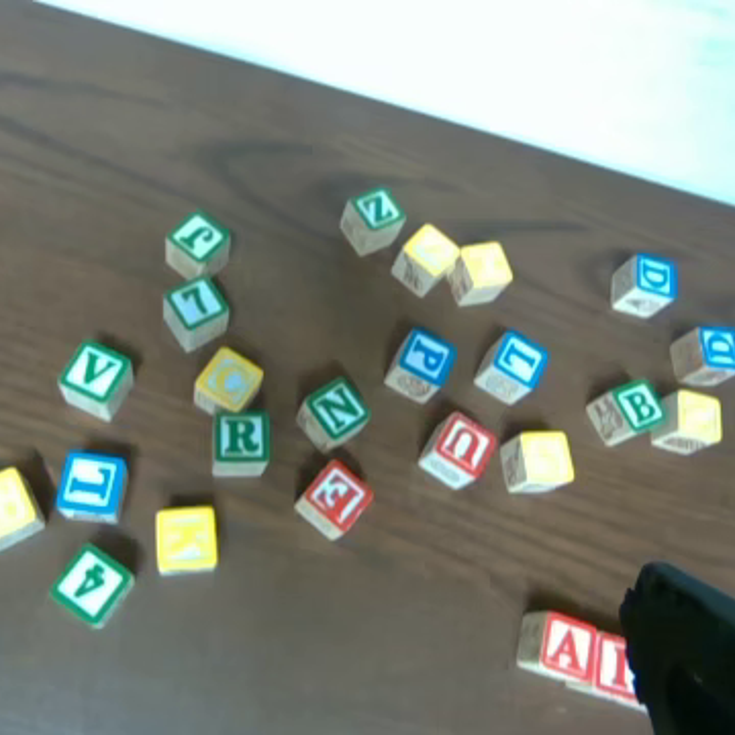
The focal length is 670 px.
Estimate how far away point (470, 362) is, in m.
0.445
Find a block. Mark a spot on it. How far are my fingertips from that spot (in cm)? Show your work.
Where the fingertips would meet: at (292, 602), depth ≈ 9.5 cm
Block: at (337, 497), depth ≈ 36.4 cm
Ahead = object depth − fingertip depth = 36.4 − 9.5 = 26.9 cm
Right of the fingertips ≈ 2.2 cm
Down from the fingertips ≈ 3.7 cm
Distance = √(ahead² + right² + down²) = √(26.9² + 2.2² + 3.7²) = 27.2 cm
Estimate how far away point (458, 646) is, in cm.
37.4
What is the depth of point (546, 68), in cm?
46.9
